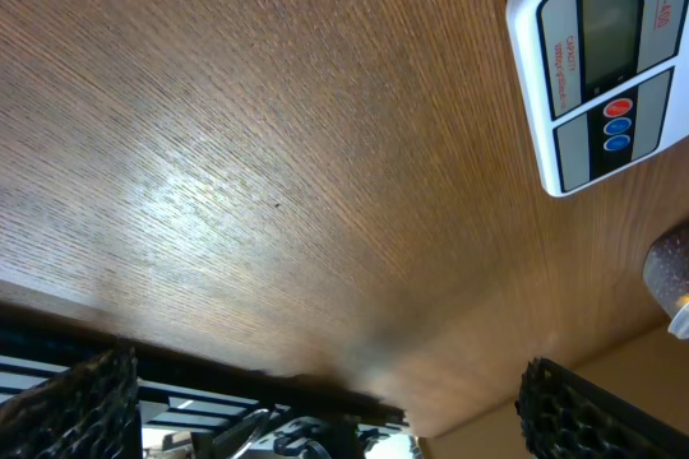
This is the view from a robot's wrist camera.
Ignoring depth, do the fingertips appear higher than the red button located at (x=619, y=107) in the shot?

no

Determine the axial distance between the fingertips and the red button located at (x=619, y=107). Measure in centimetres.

about 14 centimetres

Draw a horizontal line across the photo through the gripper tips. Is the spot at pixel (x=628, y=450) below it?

yes

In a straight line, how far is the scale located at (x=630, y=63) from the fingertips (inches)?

about 8 inches

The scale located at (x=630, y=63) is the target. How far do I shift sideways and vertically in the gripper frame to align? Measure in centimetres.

right: 13 centimetres and up: 6 centimetres

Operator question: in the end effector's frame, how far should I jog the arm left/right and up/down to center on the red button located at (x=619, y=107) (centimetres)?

right: 14 centimetres and up: 4 centimetres

